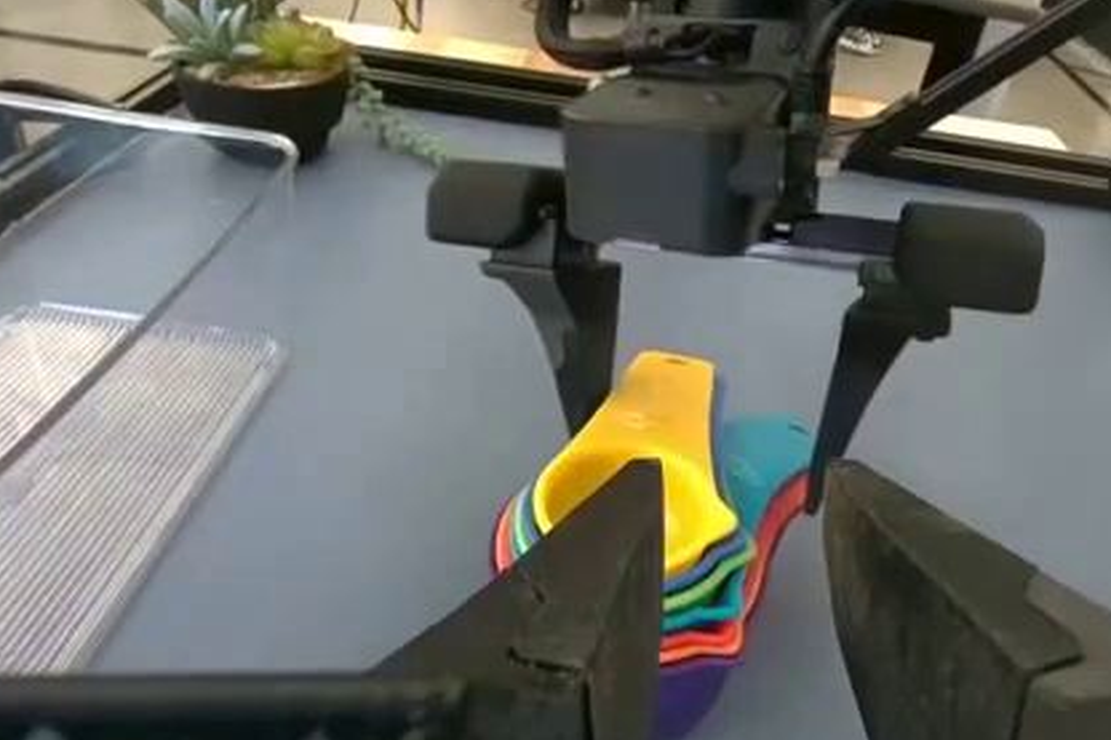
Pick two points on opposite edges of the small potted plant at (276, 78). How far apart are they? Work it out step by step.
True size ≈ 8.4 cm
Endpoints: (224, 124), (329, 33)
Size in the image = √((329 - 224)² + (124 - 33)²) = 139 px
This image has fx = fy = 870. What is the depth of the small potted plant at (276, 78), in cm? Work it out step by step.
Depth = focal length · true size / size in the image = 870 · 8.4 / 139 = 52.6 cm
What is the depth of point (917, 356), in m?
0.478
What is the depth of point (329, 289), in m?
0.447
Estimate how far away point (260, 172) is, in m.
0.532
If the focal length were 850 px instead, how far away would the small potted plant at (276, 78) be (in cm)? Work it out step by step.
Depth = focal length · true size / size in the image = 850 · 8.4 / 139 = 51.4 cm
